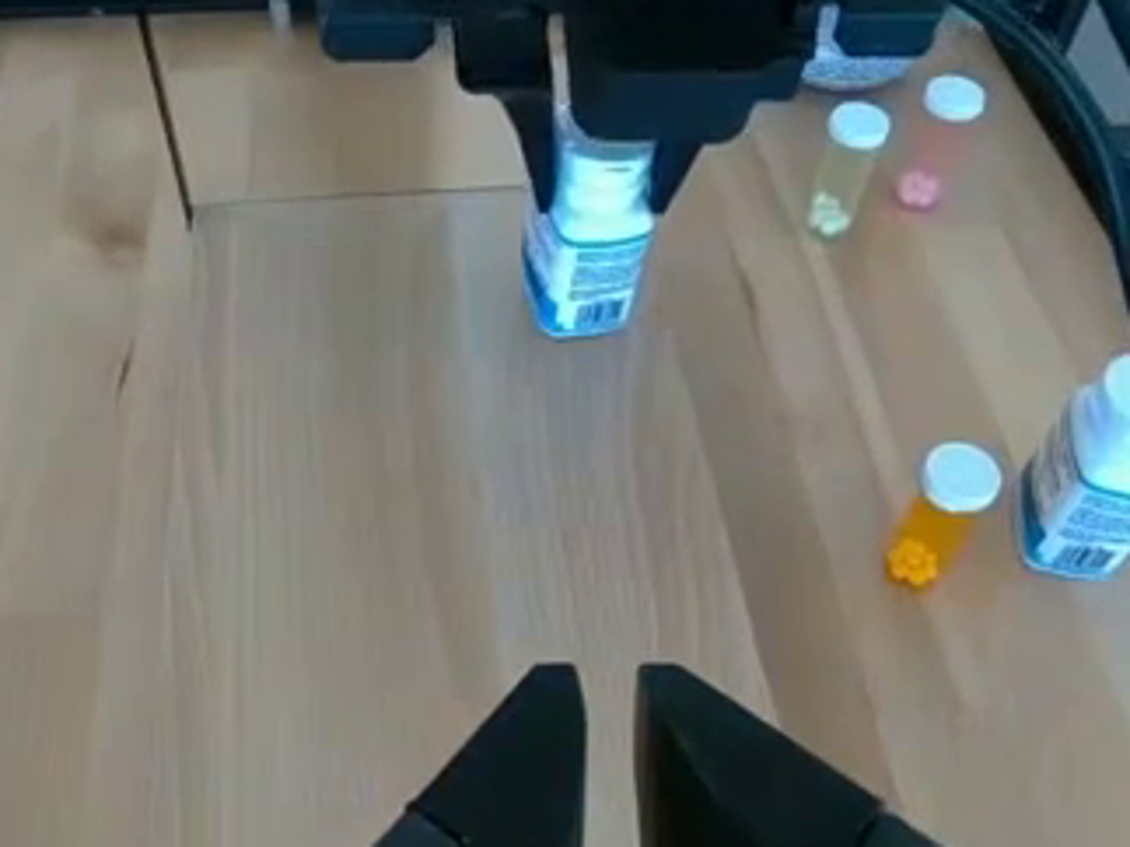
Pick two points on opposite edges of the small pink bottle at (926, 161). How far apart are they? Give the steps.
Real size ~ 6.5 cm
Endpoints: (907, 208), (962, 79)
Apparent size = sqrt((962 - 907)**2 + (208 - 79)**2) = 140 px
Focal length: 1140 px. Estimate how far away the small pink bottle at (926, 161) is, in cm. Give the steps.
Depth = focal length * real size / apparent size = 1140 * 6.5 / 140 = 52.9 cm
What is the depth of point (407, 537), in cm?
40.4
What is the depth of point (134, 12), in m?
0.671
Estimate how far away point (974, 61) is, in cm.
65.8
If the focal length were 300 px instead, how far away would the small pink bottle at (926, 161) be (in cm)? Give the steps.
Depth = focal length * real size / apparent size = 300 * 6.5 / 140 = 13.9 cm
